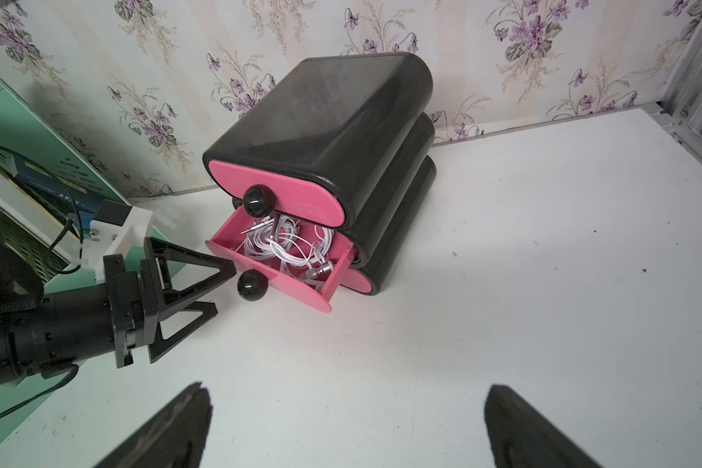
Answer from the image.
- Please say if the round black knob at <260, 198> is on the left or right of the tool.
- Left.
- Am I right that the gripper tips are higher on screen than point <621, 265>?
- No.
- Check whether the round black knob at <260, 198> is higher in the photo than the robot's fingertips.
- Yes.
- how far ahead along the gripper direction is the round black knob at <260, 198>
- 19.5 centimeters.
